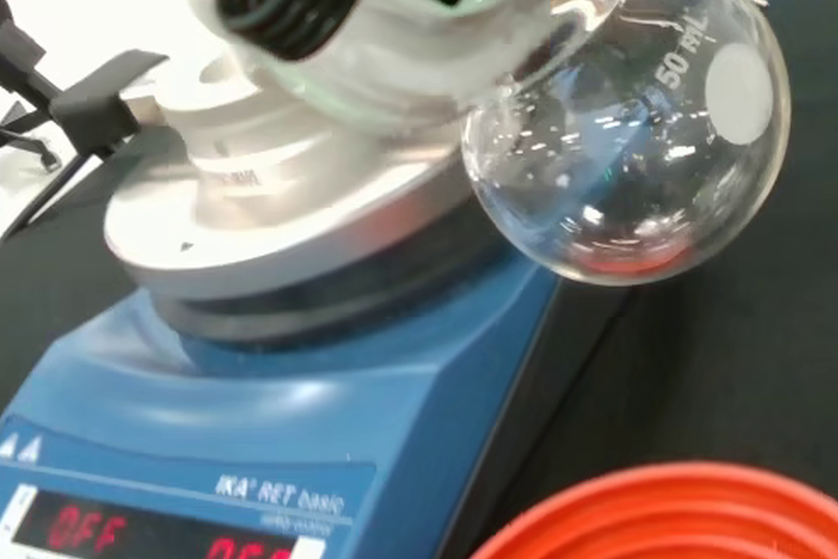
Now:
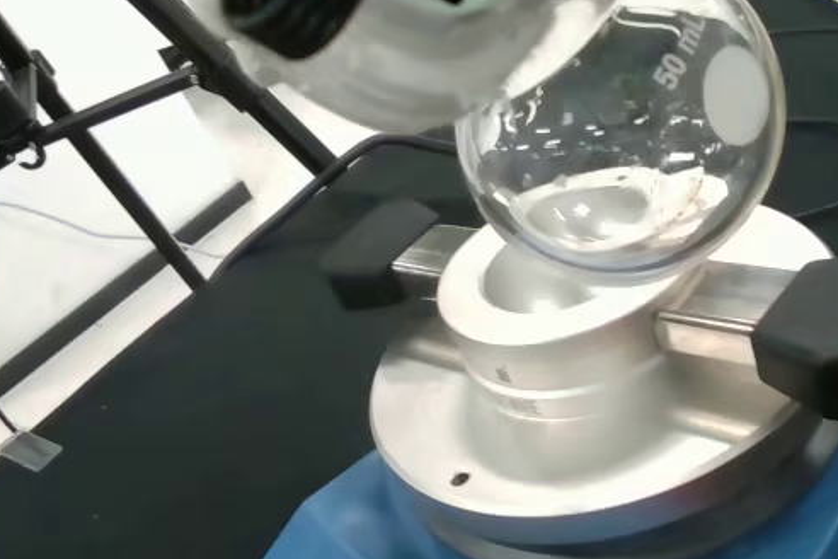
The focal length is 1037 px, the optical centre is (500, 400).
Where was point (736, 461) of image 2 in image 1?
[444, 174]
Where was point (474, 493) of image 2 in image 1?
[199, 254]
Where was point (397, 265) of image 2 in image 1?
[125, 94]
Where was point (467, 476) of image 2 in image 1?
[192, 244]
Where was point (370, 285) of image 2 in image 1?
[100, 117]
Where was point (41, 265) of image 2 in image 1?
out of view
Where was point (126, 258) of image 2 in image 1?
out of view
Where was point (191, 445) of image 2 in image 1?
out of view
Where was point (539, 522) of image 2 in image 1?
[259, 259]
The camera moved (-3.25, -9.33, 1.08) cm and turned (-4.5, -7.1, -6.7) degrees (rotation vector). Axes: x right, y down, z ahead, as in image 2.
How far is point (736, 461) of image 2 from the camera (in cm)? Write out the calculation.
Match in image 1: (444, 174)
Lens distortion: small
With the camera's turn undone = (444, 174) rotated by (4.5, 7.1, 6.7) degrees = (605, 89)
Parallax in y = 89 - 461 = -372 px
Pixels from centre = 89 - 400 = -311 px
Depth = (focal length * move down - pixels from centre * move ahead) / parallax = (1037 * (-9.33) - (-311) * 1.08) / (-372) = (-9675.21 - (-335.88)) / (-372) = -9339.33 / (-372) = 25.1 cm
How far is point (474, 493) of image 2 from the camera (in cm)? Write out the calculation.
Match in image 1: (199, 254)
Lens distortion: small
With the camera's turn undone = (199, 254) rotated by (4.5, 7.1, 6.7) degrees = (354, 148)
Parallax in y = 148 - 493 = -345 px
Pixels from centre = 148 - 400 = -252 px
Depth = (focal length * move down - pixels from centre * move ahead) / parallax = (1037 * (-9.33) - (-252) * 1.08) / (-345) = (-9675.21 - (-272.16)) / (-345) = -9403.05 / (-345) = 27.3 cm
